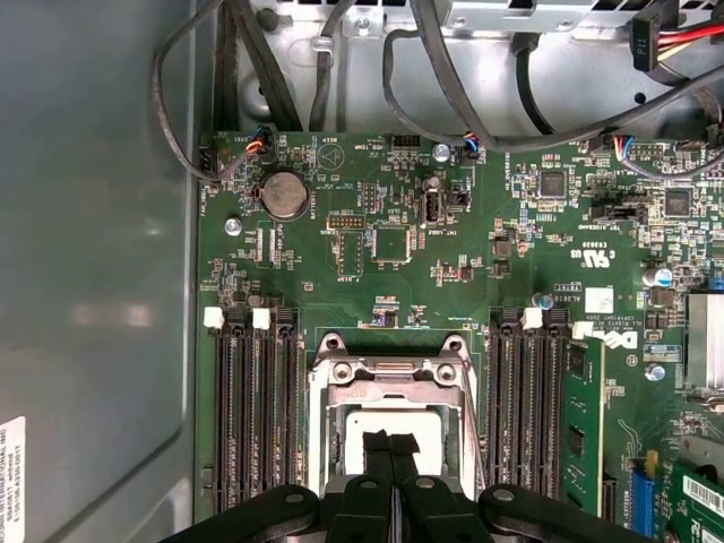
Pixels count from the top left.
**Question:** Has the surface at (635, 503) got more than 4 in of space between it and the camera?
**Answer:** Yes.

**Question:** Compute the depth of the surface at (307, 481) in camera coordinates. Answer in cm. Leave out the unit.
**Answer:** 20

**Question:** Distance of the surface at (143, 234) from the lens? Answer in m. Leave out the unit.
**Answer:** 0.16

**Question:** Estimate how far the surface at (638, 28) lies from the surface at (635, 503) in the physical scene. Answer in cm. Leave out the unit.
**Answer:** 20

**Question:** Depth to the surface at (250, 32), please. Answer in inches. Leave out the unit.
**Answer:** 8

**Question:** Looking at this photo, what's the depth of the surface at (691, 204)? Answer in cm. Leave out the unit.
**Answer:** 20

